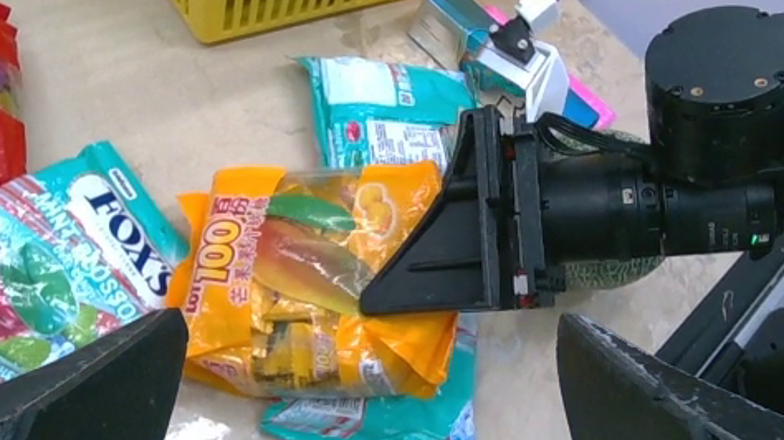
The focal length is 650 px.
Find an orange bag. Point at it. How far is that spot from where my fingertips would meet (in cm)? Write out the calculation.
Where the fingertips would meet: at (368, 328), depth ≈ 14.8 cm
Orange bag: at (288, 248), depth ≈ 36.1 cm
Ahead = object depth − fingertip depth = 36.1 − 14.8 = 21.3 cm
Right of the fingertips ≈ -5.7 cm
Down from the fingertips ≈ -0.9 cm
Distance = √(ahead² + right² + down²) = √(21.3² + (-5.7)² + (-0.9)²) = 22.1 cm
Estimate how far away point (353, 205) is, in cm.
37.3
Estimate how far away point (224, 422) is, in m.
0.38
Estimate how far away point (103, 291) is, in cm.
36.1
